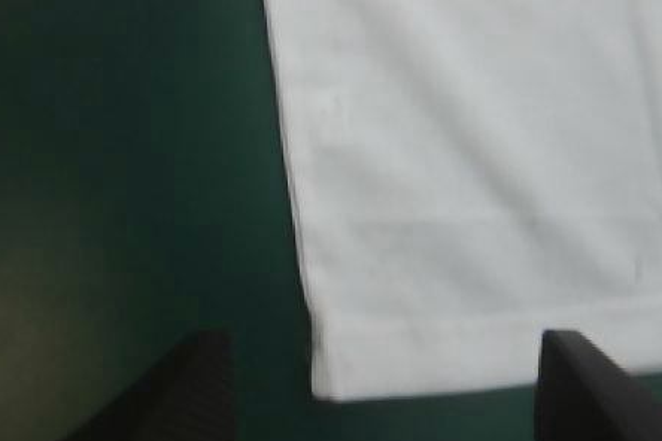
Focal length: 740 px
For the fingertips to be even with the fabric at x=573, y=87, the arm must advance 163 millimetres.
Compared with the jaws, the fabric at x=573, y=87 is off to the right.
